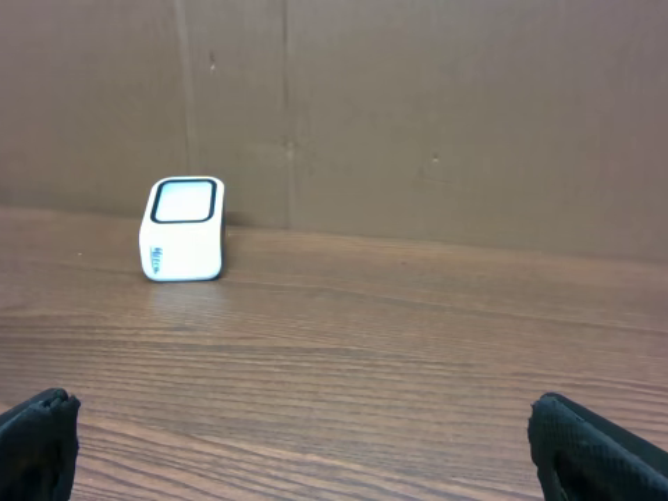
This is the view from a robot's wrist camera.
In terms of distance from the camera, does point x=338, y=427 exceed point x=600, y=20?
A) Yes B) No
B)
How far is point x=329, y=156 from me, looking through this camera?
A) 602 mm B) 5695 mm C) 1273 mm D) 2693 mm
A)
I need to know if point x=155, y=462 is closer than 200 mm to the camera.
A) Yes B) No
B)
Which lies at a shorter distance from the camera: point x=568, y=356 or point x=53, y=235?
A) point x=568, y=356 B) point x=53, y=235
A)
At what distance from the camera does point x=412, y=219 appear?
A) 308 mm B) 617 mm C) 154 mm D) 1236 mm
B)
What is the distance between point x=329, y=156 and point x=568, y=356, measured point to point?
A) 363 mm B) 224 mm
A)
